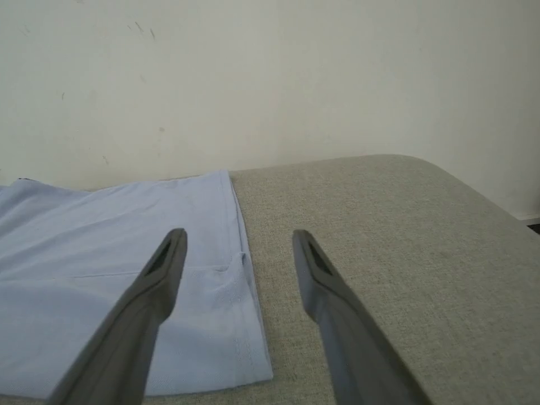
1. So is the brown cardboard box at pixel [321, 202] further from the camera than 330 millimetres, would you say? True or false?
can't see any brown cardboard box
2. In this image, which is closer: the spot at [417, 18] or the spot at [46, 307]?
spot at [46, 307]
3. Find the garment and give the pixel.
[51, 270]
4. Order the pale wall at pixel [242, 85] and the spot at [163, 26] by distance to the camera: which is closest?
spot at [163, 26]
